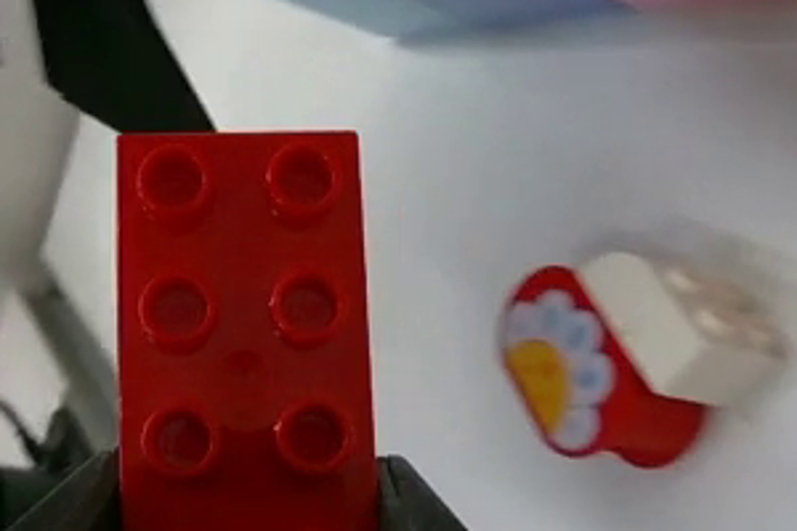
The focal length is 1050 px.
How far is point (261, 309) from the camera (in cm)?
12.8
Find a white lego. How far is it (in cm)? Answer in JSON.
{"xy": [705, 346], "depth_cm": 26.3}
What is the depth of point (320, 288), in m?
0.129
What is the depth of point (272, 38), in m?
0.569
